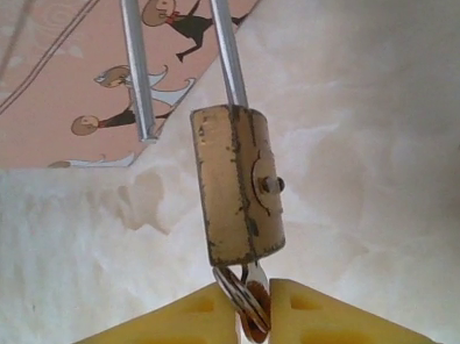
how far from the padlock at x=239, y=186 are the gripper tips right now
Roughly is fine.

Roughly 3 cm.

